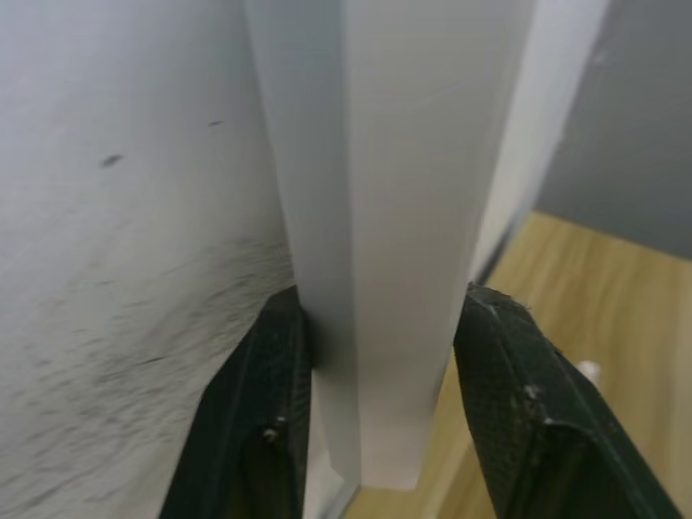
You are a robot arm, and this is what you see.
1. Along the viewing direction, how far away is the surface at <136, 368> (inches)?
About 3.4 inches.
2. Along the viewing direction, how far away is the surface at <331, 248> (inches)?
About 2.6 inches.
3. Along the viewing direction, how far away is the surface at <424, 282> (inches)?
About 2.7 inches.
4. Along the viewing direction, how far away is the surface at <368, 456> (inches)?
About 4.3 inches.
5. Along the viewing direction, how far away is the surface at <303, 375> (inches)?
About 2.7 inches.
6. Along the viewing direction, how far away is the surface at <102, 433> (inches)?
About 3.4 inches.
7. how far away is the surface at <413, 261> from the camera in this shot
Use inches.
About 2.6 inches.
